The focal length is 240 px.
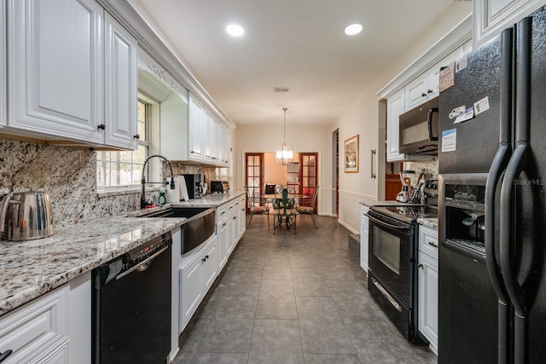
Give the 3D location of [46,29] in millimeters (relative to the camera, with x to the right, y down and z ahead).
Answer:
(-961, -648, 1013)

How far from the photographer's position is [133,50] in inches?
63.9

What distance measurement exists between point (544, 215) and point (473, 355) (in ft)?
2.31

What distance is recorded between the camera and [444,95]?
1.23m

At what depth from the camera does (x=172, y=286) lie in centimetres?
150

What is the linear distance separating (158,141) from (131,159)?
483mm

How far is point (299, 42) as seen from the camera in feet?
9.32

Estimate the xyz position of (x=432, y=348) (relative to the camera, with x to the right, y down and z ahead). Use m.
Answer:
(1.07, 1.11, 1.60)

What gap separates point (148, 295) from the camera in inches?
46.9

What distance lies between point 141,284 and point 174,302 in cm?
51

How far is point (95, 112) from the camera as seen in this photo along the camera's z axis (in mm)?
1294

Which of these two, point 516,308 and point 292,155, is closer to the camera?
point 516,308

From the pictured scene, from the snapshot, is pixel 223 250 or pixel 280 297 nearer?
pixel 280 297

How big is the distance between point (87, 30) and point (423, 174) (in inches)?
117

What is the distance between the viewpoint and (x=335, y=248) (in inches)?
155

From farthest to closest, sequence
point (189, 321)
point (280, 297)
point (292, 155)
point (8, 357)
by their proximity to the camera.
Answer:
point (292, 155)
point (280, 297)
point (189, 321)
point (8, 357)

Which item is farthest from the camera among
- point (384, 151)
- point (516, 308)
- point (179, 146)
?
point (384, 151)

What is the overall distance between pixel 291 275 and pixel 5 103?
272cm

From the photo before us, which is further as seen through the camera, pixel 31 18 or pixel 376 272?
pixel 376 272

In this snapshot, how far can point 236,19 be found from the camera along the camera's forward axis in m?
2.44

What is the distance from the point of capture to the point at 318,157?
7289 mm

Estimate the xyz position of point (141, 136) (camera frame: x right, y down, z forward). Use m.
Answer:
(-1.48, -0.51, 2.68)

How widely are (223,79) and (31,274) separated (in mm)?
3790
